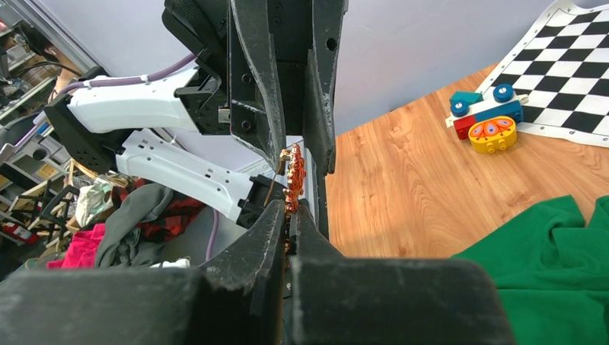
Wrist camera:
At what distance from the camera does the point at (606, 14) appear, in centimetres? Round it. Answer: 57cm
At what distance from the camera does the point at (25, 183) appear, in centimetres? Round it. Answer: 329cm
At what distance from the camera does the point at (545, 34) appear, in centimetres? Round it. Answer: 62cm
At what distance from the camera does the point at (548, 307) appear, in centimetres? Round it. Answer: 29cm
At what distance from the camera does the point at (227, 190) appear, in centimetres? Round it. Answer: 49cm
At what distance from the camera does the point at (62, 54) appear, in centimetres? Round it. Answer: 63cm
